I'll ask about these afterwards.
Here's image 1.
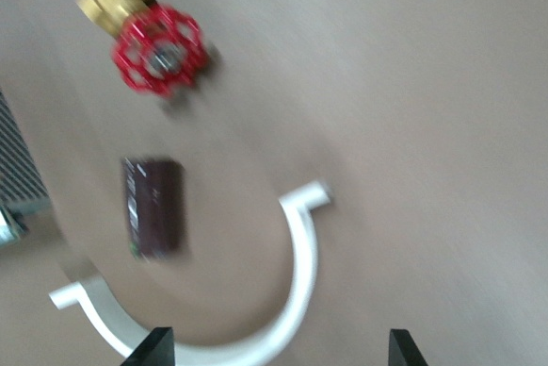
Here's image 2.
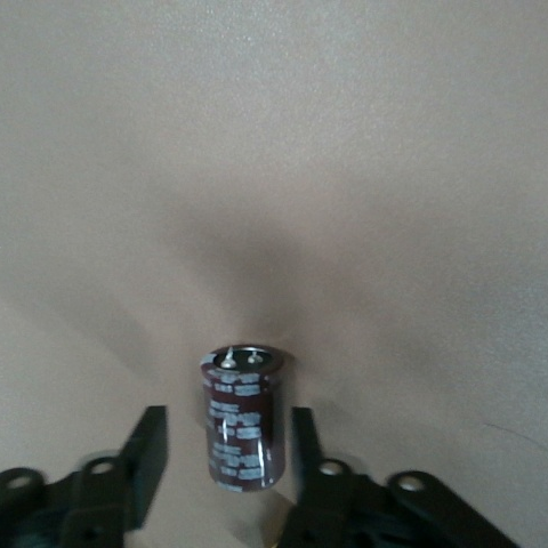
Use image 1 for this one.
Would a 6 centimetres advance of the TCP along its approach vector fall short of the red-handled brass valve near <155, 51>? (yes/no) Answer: no
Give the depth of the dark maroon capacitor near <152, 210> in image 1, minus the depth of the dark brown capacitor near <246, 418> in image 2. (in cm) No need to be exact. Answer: 7
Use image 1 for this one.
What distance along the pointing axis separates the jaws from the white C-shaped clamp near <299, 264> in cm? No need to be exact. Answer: 5
